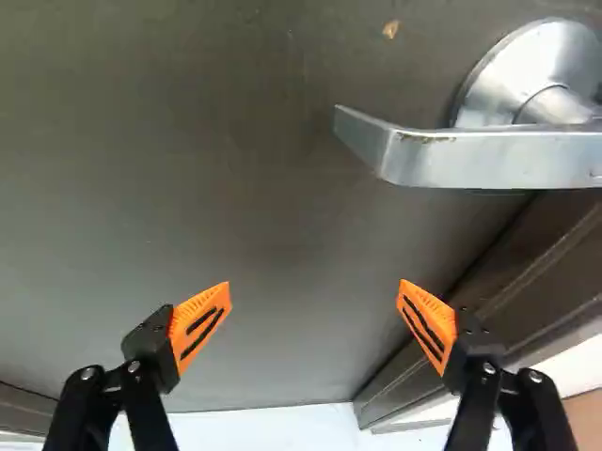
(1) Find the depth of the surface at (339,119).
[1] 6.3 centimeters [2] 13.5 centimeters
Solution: 2
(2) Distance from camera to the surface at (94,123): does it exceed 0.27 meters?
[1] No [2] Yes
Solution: 1
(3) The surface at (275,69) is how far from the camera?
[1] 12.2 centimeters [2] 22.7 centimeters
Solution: 1
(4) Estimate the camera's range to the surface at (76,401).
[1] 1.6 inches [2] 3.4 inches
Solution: 2
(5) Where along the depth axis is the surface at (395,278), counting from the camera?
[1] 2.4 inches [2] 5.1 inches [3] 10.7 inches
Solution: 3
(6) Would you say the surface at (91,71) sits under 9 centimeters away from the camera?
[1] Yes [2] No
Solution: 2
